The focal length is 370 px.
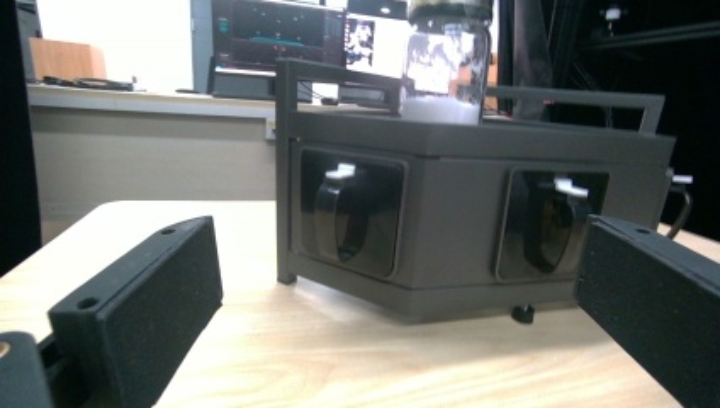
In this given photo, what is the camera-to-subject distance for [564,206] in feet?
0.647

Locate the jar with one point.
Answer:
(445, 65)

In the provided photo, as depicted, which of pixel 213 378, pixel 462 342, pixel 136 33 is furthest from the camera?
pixel 136 33

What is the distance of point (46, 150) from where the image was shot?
129.7 centimetres

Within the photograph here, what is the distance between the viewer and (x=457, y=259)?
7.76 inches

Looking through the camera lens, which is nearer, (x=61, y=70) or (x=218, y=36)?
(x=218, y=36)

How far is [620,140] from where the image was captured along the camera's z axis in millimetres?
210

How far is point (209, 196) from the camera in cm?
156.6

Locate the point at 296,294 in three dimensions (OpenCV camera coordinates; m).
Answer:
(-0.041, 0.058, 0.237)

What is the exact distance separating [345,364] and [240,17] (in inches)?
72.63

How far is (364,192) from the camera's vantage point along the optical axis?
195 mm

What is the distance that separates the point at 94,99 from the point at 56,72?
2.263 meters

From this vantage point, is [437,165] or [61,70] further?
[61,70]

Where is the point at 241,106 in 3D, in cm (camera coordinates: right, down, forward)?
(-47.7, -39.9, 148.9)

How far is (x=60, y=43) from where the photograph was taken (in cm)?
287.3

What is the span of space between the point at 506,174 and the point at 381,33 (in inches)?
72.44

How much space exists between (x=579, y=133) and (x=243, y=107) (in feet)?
4.797

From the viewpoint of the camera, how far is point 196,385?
0.158 meters
